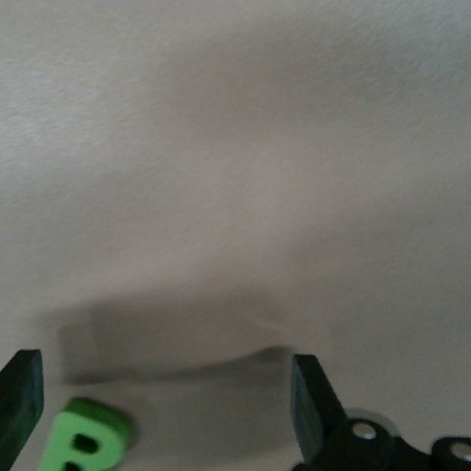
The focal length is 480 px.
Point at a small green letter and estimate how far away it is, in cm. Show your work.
Pixel: (90, 434)
Edge pixels: (49, 436), (121, 460)
Span in the image = sqrt((121 - 49)**2 + (460 - 436)**2) = 76 px
Physical span ~ 2.6 cm
Depth = focal length * physical span / span in the image = 480 * 2.6 / 76 = 16.4 cm
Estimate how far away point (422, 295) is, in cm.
14.8
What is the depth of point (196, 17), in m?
0.14
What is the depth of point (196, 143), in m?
0.14
